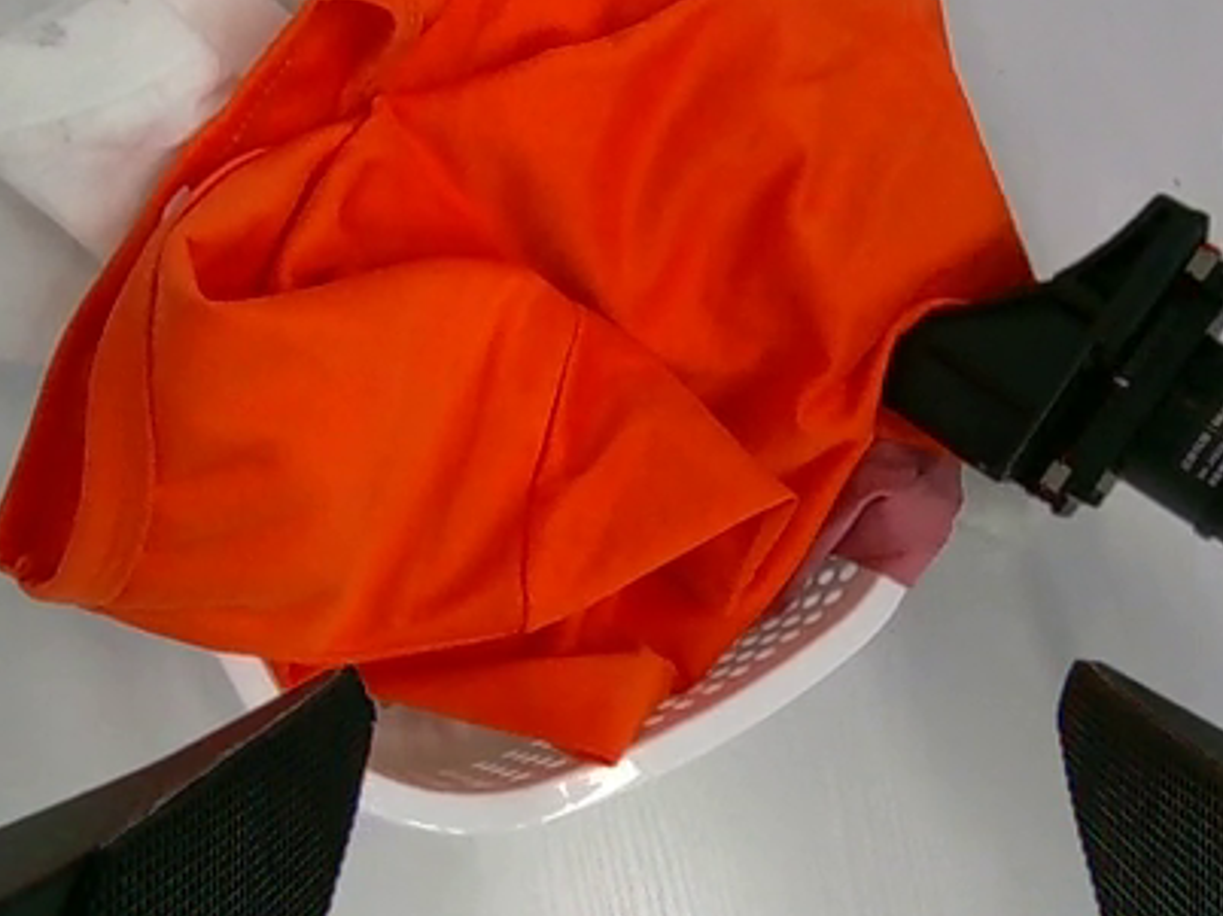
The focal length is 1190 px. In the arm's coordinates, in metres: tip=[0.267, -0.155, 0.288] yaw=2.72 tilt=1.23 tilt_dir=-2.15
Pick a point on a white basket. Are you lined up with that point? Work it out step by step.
White basket: pixel (445, 777)
Going straight down, the gripper lands at: (423, 815)
Error right in the image ~ 0.007 m
Error up in the image ~ 0.012 m
Image right, in the arm's axes = (cos(yaw), sin(yaw)) = (cos(2.72), sin(2.72)) = (-0.912, 0.409)
Image up, in the arm's axes = (-sin(yaw), cos(yaw)) = (-0.409, -0.912)
Move = error right * image right + error up * image up = 0.007 * (-0.912, 0.409) + 0.012 * (-0.409, -0.912) = (-0.011, -0.008) m
Goal = tip + move = (0.267, -0.155) + (-0.011, -0.008) = (0.256, -0.163) m
Length of the move = sqrt((-0.011)**2 + (-0.008)**2) = 0.014 m
Lined up (within 0.02 m)? 0.014 < 0.02, so yes
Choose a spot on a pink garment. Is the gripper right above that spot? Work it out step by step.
Pink garment: pixel (889, 521)
Going straight down, the gripper lands at: (423, 815)
Error right in the image ~ 0.144 m
Error up in the image ~ 0.099 m
Image right, in the arm's axes = (cos(yaw), sin(yaw)) = (cos(2.72), sin(2.72)) = (-0.912, 0.409)
Image up, in the arm's axes = (-sin(yaw), cos(yaw)) = (-0.409, -0.912)
Move = error right * image right + error up * image up = 0.144 * (-0.912, 0.409) + 0.099 * (-0.409, -0.912) = (-0.172, -0.031) m
Goal = tip + move = (0.267, -0.155) + (-0.172, -0.031) = (0.095, -0.186) m
Length of the move = sqrt((-0.172)**2 + (-0.031)**2) = 0.175 m
Lined up (within 0.02 m)? 0.175 >= 0.02, so no
